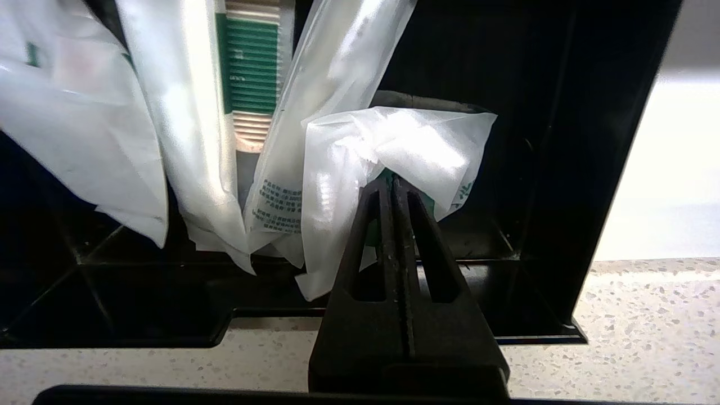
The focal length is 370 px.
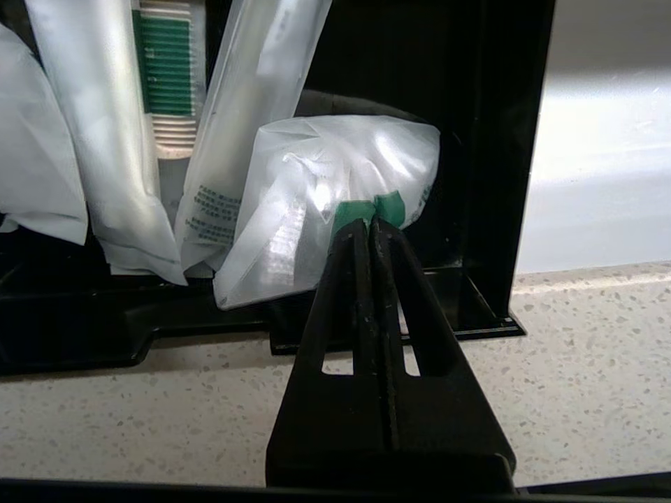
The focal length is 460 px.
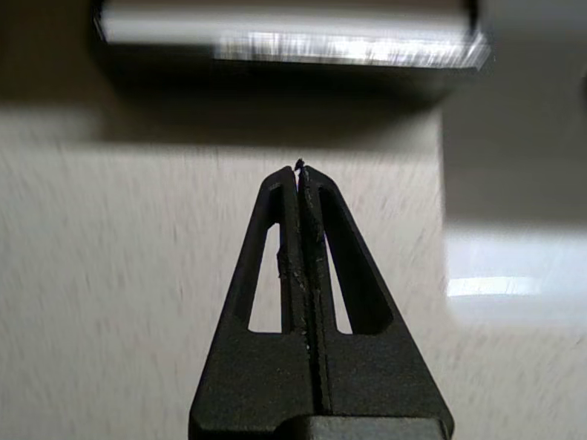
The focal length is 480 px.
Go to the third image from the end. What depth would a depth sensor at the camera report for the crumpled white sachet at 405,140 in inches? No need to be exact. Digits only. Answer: 5
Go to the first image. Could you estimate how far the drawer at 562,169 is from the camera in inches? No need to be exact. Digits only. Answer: 5
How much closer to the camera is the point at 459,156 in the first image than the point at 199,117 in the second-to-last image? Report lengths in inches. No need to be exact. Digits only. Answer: 1
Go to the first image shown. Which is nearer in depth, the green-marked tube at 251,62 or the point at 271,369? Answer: green-marked tube at 251,62
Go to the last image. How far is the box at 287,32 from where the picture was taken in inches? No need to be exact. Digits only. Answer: 10
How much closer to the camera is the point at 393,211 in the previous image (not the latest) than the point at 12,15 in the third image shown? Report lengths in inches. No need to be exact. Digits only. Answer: 6
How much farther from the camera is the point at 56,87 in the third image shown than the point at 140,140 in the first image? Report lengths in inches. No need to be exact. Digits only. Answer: 8
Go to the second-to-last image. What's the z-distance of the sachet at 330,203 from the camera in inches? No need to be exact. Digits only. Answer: 6
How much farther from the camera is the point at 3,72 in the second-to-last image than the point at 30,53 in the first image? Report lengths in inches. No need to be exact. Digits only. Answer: 1
